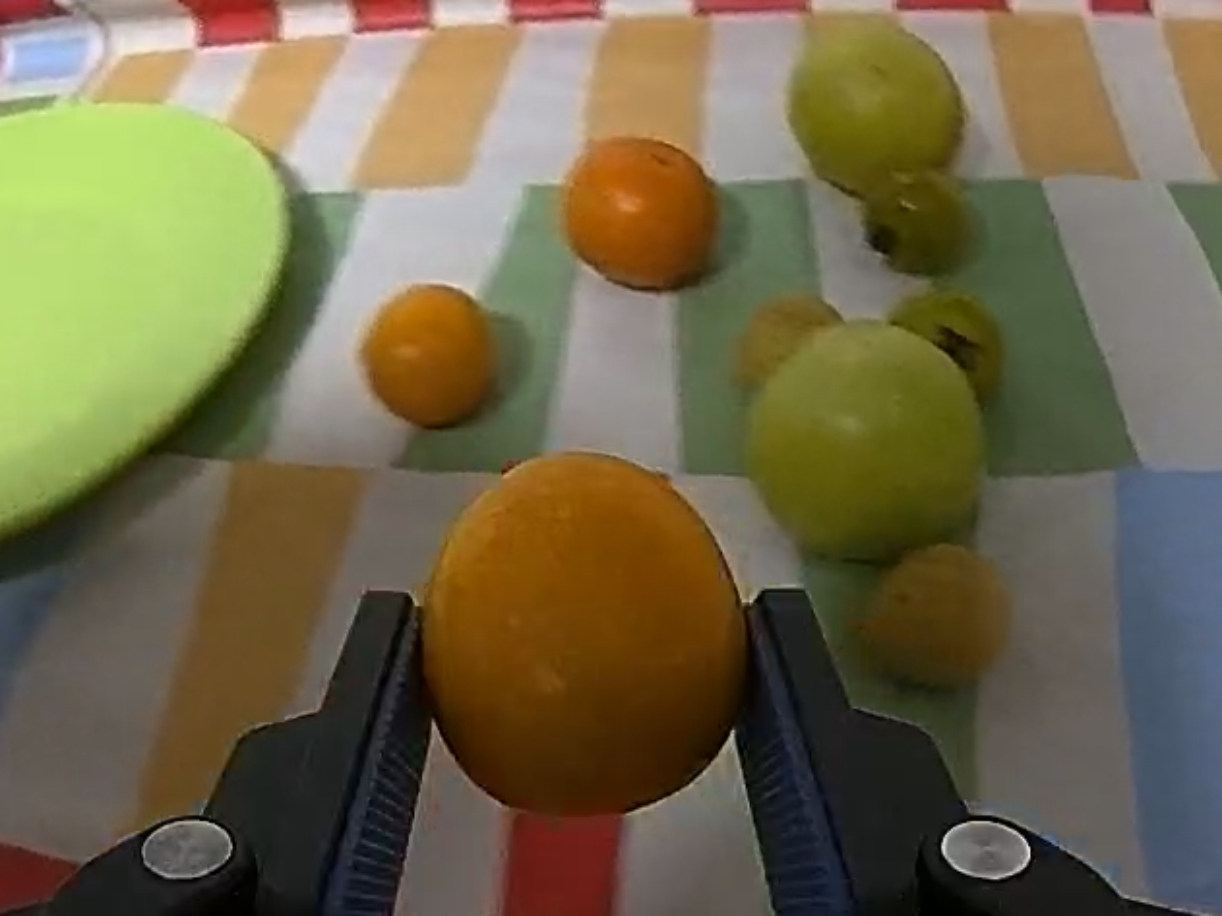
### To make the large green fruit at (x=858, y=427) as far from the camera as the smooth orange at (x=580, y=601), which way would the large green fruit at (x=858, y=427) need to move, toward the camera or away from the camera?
toward the camera

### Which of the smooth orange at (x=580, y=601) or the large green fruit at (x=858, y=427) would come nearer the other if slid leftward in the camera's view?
the large green fruit

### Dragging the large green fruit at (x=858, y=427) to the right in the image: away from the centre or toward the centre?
away from the centre

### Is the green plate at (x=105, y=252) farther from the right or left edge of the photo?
right

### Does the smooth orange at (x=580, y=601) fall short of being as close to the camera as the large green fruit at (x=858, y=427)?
no

